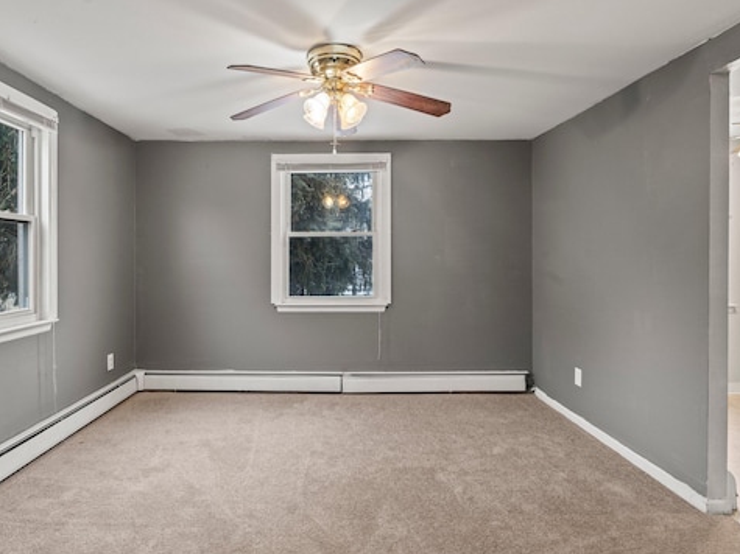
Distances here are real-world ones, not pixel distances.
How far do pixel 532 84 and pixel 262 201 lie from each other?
95.7 inches

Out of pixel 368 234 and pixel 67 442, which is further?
pixel 368 234

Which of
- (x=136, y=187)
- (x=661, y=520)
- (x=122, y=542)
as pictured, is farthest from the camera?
(x=136, y=187)

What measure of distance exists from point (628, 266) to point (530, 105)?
1272 millimetres

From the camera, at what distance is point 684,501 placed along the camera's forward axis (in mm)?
2631

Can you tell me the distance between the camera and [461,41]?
7.96 feet

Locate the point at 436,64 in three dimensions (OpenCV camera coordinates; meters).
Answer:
(0.36, -1.15, 2.72)

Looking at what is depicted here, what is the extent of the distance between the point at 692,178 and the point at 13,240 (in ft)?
12.4

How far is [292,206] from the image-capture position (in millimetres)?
4554

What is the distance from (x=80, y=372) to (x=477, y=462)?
9.19 feet

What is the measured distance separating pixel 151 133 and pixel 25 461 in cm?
265

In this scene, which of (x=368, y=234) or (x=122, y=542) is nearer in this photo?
(x=122, y=542)

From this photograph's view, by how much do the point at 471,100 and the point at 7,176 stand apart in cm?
295

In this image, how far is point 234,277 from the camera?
447cm

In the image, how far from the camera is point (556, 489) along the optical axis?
2.71 metres

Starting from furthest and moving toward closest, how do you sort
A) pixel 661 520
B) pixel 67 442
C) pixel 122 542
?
1. pixel 67 442
2. pixel 661 520
3. pixel 122 542

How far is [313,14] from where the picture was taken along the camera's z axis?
6.96ft

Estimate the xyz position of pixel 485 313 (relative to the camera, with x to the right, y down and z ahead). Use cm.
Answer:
(103, 33, 463)

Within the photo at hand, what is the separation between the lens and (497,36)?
2.39 m

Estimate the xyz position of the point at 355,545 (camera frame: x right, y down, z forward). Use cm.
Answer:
(-6, 112, 212)

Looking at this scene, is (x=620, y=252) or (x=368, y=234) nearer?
(x=620, y=252)

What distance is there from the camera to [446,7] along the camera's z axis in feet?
6.83

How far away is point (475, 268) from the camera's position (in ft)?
15.1
